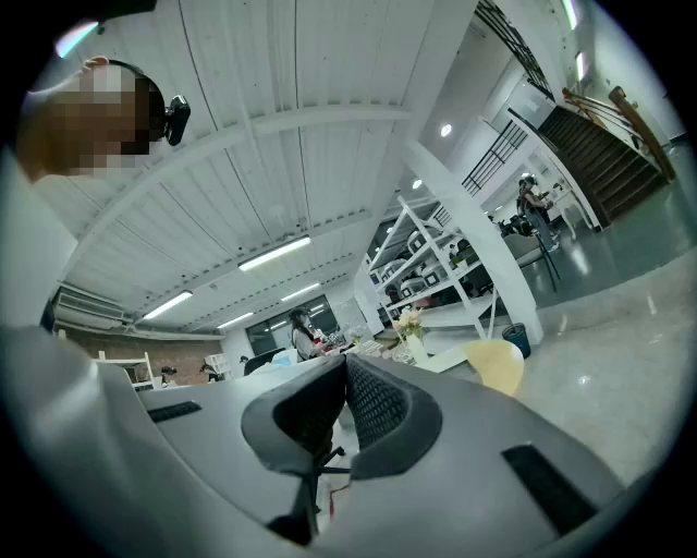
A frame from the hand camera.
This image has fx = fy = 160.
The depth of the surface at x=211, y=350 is 4358 millimeters.
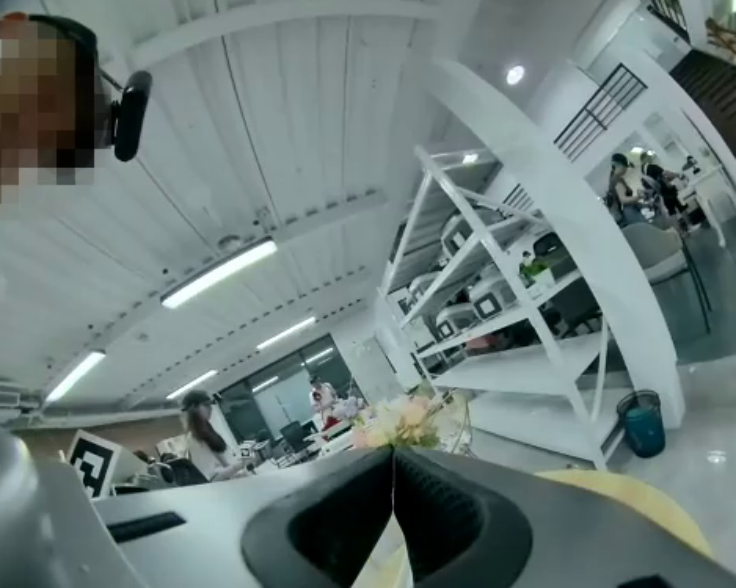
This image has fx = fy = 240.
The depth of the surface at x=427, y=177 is 1209 millimeters.
